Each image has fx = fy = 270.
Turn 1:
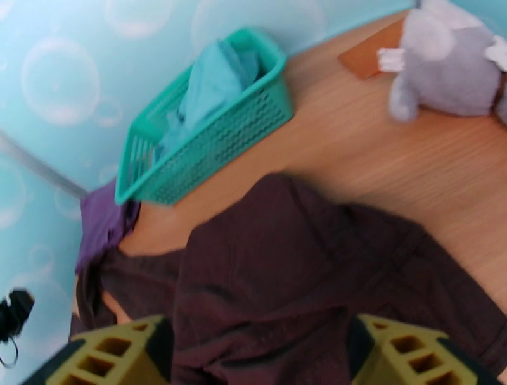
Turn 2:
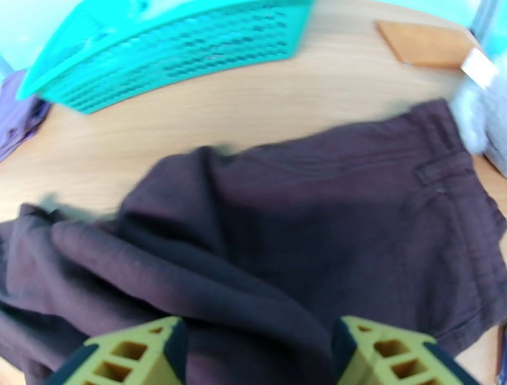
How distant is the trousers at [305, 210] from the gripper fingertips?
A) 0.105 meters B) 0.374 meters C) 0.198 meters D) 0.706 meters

A

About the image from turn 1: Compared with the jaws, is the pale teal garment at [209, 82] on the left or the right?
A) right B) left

B

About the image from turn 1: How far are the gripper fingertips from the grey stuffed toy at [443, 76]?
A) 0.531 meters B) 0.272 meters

B

